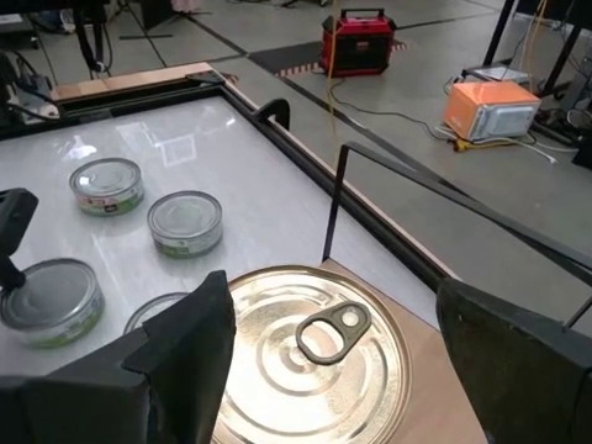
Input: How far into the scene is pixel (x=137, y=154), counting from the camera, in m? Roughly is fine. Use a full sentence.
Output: Pixel (x=137, y=154) sits 0.61 meters from the camera.
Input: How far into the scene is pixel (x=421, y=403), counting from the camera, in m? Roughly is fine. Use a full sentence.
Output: Pixel (x=421, y=403) sits 0.30 meters from the camera.
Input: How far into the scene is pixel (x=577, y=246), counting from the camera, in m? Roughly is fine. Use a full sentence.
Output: Pixel (x=577, y=246) sits 1.74 meters from the camera.
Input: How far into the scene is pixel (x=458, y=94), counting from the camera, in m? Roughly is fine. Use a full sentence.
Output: Pixel (x=458, y=94) sits 2.37 meters from the camera.
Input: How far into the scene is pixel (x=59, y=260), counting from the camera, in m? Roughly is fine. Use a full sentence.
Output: Pixel (x=59, y=260) sits 0.40 meters from the camera.
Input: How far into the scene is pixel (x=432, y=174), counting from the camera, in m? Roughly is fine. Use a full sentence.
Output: Pixel (x=432, y=174) sits 2.10 meters from the camera.
